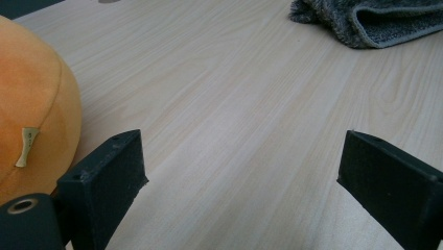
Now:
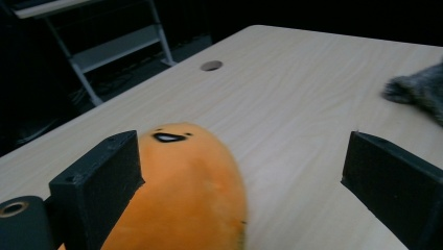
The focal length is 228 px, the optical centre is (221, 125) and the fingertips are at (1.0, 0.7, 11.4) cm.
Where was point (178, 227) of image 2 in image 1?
out of view
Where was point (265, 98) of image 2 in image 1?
[164, 25]
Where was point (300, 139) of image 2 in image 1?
[191, 61]
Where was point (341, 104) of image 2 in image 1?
[244, 27]
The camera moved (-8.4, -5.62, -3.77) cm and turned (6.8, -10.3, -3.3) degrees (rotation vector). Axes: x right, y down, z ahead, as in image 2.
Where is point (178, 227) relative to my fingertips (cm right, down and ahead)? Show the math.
Match in image 1: out of view, so can't triangulate
Estimated depth ≈ 13.4 cm
Right of the camera = (x - centre x) × depth / focal length = (178 - 221) × 13.4 / 228 = -2.5 cm
Down from the camera = (y - centre y) × depth / focal length = (227 - 125) × 13.4 / 228 = 6.0 cm
From the fingertips = (right, down, depth) - fingertips = (-2.5, 6.0, 13.4) - (1.0, 0.7, 11.4) = (-3.5, 5.3, 2.0) cm
Would the fingertips close on that exact spot? no
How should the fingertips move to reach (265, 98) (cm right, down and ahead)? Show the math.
Match in image 1: (164, 25)
Lens distortion: small
Without the rotation = (164, 25) rotated by (-6.8, 10.3, 3.3) degrees = (212, 56)
Disparity in x = 212 - 265 = -53 px
Pixels from centre = 212 - 221 = -9 px
Depth = (focal length × move right - pixels from centre × move ahead) / disparity = (228 × (-8.4) - (-9) × (-3.77)) / (-53) = (-1915.2 - 33.93) / (-53) = -1949.13 / (-53) = 36.8 cm
Right of the camera = (x - centre x) × depth / focal length = (265 - 221) × 36.8 / 228 = 7.1 cm
Down from the camera = (y - centre y) × depth / focal length = (98 - 125) × 36.8 / 228 = -4.4 cm
From the fingertips = (right, down, depth) - fingertips = (7.1, -4.4, 36.8) - (1.0, 0.7, 11.4) = (6.1, -5.1, 25.4) cm
Would the fingertips close on that exact spot? no
